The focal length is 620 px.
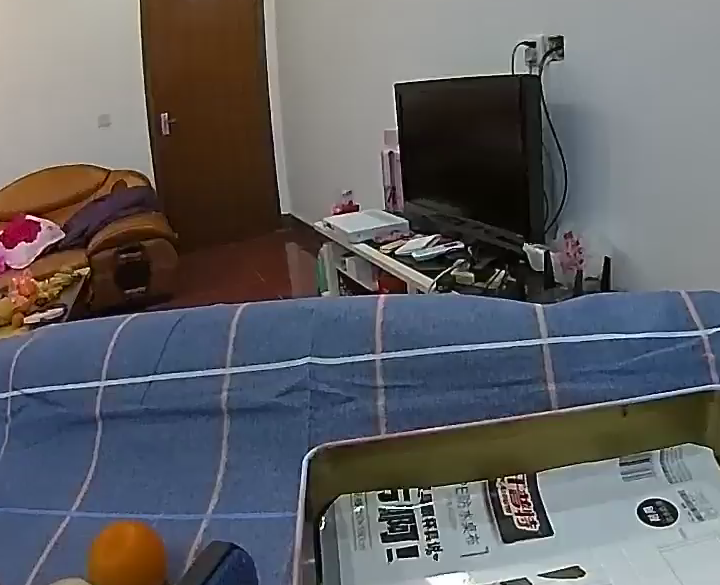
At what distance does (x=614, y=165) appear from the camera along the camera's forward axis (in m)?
1.40

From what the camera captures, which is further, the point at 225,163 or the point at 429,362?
the point at 225,163

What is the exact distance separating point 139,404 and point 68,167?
3.84m

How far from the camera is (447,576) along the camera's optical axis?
228 mm

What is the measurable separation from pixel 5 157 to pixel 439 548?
4.33 meters

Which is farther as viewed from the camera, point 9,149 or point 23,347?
point 9,149

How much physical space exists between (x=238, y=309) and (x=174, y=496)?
123 millimetres

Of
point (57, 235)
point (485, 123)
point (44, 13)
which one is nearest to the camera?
point (485, 123)

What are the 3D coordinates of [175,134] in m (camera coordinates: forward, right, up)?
(4.093, -1.325, 1.108)

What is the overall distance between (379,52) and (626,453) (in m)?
2.60

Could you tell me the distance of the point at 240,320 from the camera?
0.37m

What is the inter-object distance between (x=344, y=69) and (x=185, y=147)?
1591mm

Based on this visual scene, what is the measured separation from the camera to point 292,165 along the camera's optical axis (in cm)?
421.8

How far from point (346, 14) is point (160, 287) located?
1.69 metres

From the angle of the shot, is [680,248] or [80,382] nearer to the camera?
[80,382]

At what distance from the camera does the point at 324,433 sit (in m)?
0.32

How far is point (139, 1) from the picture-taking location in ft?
12.32

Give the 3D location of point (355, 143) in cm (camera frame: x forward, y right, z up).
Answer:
(302.8, -4.3, 74.3)

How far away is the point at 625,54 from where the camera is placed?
1.29m

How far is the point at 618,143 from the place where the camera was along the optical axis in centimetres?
137.6

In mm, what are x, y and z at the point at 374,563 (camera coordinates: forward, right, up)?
(240, 3, -112)

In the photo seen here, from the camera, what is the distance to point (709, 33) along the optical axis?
1.05m

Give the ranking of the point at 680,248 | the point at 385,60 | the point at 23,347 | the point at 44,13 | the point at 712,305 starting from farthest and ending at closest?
1. the point at 44,13
2. the point at 385,60
3. the point at 680,248
4. the point at 23,347
5. the point at 712,305
